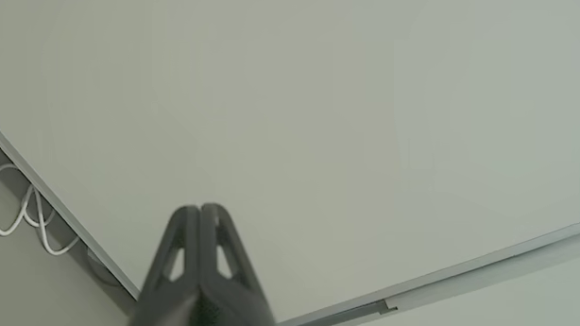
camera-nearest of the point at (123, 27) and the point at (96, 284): The point at (123, 27)
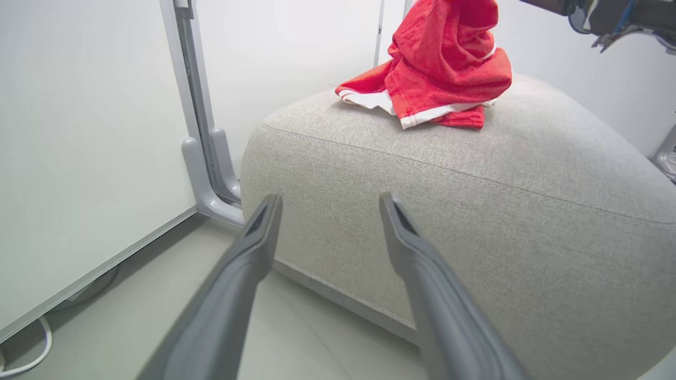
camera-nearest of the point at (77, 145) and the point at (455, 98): The point at (455, 98)
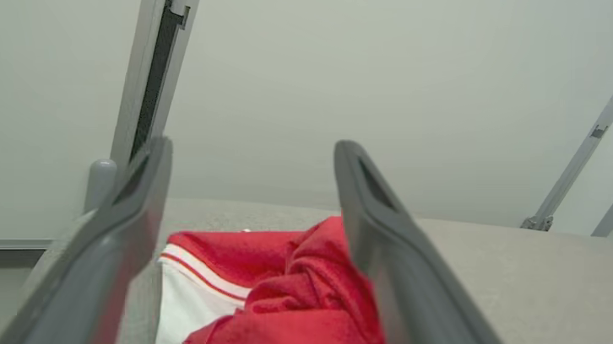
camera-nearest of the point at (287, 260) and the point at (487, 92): The point at (287, 260)
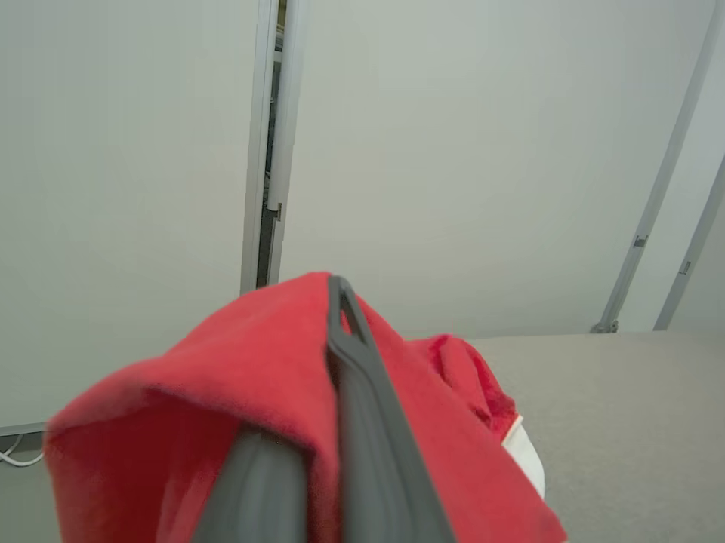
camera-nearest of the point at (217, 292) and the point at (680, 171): The point at (217, 292)
